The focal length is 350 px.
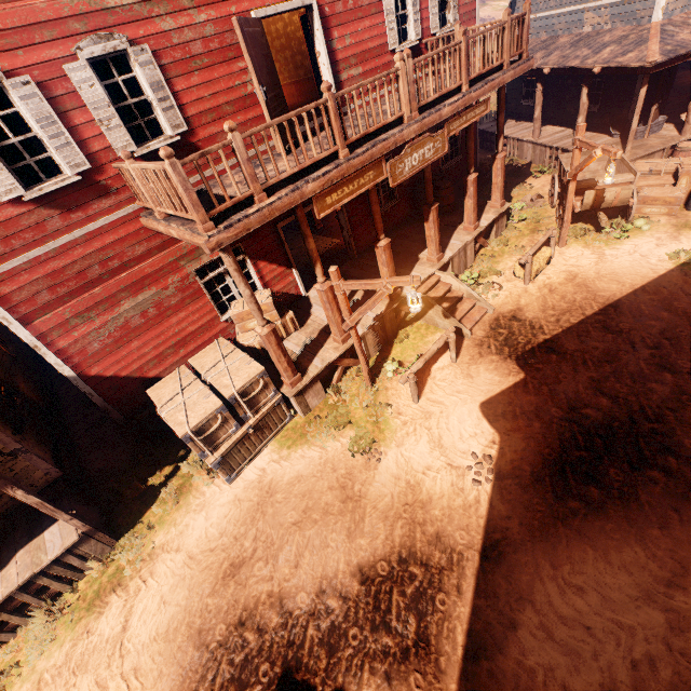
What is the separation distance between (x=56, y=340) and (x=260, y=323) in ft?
13.4

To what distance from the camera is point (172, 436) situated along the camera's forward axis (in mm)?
8969

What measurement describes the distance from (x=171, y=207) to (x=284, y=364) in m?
3.56

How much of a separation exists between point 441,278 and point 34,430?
35.6 feet

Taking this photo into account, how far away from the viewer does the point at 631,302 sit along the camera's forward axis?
27.8 ft

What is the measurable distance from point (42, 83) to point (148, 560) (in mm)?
8571

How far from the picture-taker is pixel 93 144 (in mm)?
6227

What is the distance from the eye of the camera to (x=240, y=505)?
7117 millimetres

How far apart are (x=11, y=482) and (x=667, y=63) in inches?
736

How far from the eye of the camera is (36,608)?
20.7 ft

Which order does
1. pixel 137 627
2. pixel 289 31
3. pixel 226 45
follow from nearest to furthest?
pixel 137 627
pixel 226 45
pixel 289 31

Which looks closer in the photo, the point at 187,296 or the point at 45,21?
the point at 45,21

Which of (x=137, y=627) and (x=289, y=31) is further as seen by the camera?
(x=289, y=31)

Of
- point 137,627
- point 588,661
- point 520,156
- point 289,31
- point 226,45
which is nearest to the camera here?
point 588,661

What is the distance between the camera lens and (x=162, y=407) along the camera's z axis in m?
7.22

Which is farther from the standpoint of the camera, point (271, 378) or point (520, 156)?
point (520, 156)

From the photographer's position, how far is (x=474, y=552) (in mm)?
5508

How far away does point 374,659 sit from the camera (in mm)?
4879

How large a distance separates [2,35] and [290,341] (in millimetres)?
7032

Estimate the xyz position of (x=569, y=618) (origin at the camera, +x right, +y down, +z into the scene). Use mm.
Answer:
(3040, 3699, 4688)

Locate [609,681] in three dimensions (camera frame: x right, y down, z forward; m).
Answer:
(3.20, 4.07, 4.18)

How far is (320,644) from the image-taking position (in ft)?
16.9

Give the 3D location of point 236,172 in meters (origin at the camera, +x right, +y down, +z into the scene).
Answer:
(-2.43, -3.88, 7.73)
